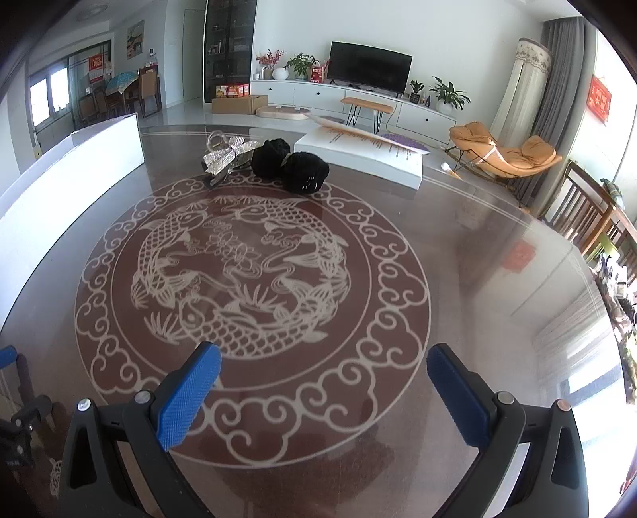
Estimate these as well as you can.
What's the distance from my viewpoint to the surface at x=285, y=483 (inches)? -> Its depth is about 4 inches.
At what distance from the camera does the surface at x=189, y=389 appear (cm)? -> About 8 centimeters.
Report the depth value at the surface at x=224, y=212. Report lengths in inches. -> 10 inches, roughly.
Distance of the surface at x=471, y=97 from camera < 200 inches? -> yes
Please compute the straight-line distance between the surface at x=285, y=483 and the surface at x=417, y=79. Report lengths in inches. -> 118 inches or so.
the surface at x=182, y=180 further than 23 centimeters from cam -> yes
